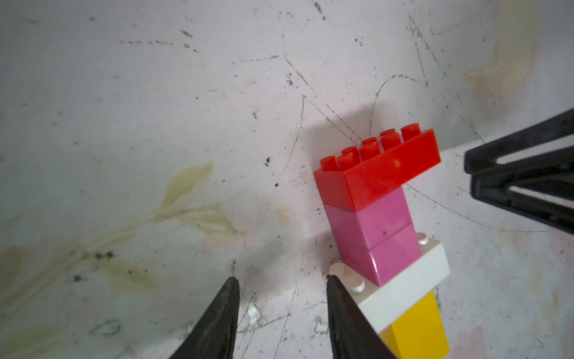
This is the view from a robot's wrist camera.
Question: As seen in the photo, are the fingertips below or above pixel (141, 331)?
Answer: above

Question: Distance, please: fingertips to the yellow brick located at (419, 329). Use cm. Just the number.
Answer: 7.9

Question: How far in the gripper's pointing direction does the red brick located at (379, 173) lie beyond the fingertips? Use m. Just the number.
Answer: 0.028

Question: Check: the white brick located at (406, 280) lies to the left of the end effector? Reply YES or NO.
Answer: NO

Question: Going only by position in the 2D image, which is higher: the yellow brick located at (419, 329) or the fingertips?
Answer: the fingertips

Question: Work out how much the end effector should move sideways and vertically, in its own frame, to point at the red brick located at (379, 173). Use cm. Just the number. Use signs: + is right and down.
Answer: 4.8, -4.3

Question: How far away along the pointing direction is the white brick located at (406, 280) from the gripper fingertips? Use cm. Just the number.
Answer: 0.8

